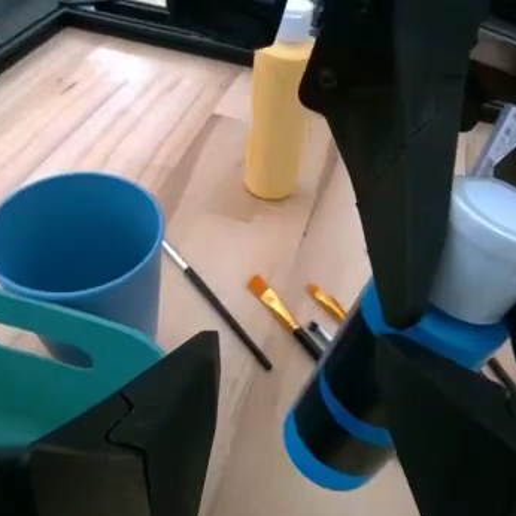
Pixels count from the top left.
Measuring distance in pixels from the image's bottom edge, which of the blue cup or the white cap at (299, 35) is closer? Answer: the blue cup
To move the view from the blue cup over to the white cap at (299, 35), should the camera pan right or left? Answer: right
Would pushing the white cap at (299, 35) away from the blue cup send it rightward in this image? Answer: yes
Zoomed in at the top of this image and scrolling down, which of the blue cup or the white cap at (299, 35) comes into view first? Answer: the white cap
